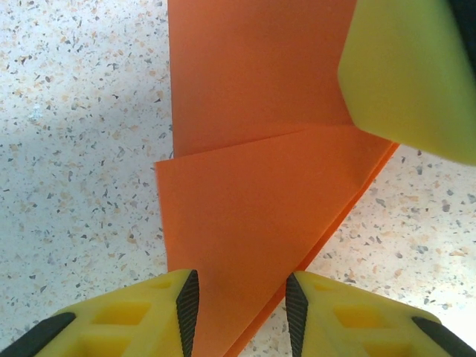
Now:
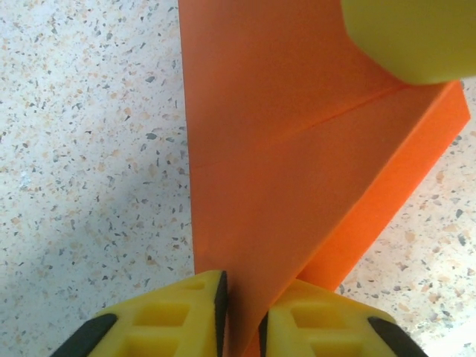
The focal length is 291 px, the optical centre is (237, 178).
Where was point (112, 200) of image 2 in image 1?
[116, 170]
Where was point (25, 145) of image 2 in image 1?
[48, 79]
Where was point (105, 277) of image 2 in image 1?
[84, 236]
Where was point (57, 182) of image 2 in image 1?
[68, 130]
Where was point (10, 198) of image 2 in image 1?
[15, 123]
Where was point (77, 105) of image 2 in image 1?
[114, 65]
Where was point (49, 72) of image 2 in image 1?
[96, 18]
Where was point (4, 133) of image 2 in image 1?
[30, 57]
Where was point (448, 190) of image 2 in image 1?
[399, 286]
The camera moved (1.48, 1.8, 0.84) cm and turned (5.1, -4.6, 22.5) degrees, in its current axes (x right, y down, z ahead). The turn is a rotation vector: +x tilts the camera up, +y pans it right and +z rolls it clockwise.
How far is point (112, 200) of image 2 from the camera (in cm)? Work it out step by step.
In image 1: (116, 170)
Lens distortion: small
With the camera's turn undone = (116, 170) rotated by (-5.1, 4.6, -22.5) degrees = (152, 237)
Disparity in x = 152 − 112 = 40 px
Pixels from centre = 152 − 237 = -85 px
Depth = (focal length × move right − pixels from centre × move ahead) / disparity = (291 × 1.48 − (-85) × 0.84) / 40 = (430.68 − (-71.4)) / 40 = 502.08 / 40 = 12.6 cm
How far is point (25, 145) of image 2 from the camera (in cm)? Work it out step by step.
In image 1: (48, 79)
Lens distortion: small
With the camera's turn undone = (48, 79) rotated by (-5.1, 4.6, -22.5) degrees = (65, 180)
Disparity in x = 65 − 25 = 40 px
Pixels from centre = 65 − 237 = -172 px
Depth = (focal length × move right − pixels from centre × move ahead) / disparity = (291 × 1.48 − (-172) × 0.84) / 40 = (430.68 − (-144.48)) / 40 = 575.16 / 40 = 14.4 cm
